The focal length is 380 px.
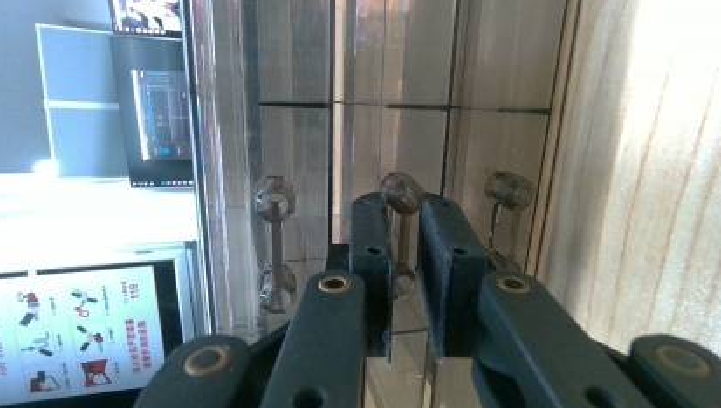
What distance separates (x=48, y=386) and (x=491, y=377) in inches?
75.90

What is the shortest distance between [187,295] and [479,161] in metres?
1.57

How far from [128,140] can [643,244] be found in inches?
77.09

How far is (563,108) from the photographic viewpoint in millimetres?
112

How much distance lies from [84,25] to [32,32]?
0.20 m

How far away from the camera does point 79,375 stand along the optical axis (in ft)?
4.75

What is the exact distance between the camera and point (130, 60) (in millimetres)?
1575

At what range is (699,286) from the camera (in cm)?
8.2

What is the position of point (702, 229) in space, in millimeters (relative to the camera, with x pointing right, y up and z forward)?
(74, -5, 81)

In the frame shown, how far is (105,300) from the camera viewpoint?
138.8 centimetres

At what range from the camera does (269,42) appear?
77 mm

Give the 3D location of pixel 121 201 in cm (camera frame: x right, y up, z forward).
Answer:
(-102.3, 1.1, 162.2)

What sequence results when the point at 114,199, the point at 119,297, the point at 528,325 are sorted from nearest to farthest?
the point at 528,325 < the point at 119,297 < the point at 114,199

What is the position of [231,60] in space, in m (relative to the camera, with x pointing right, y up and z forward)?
(-0.026, 0.029, 0.076)

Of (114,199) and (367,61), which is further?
(114,199)

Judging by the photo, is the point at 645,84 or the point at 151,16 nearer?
the point at 645,84

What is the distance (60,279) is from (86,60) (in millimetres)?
967

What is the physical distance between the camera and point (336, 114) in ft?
0.28

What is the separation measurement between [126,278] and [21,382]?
21.72 inches

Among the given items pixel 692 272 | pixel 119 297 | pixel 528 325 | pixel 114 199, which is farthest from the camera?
pixel 114 199

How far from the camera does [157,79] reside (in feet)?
5.33

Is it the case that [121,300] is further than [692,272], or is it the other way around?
[121,300]

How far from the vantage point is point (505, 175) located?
95 millimetres
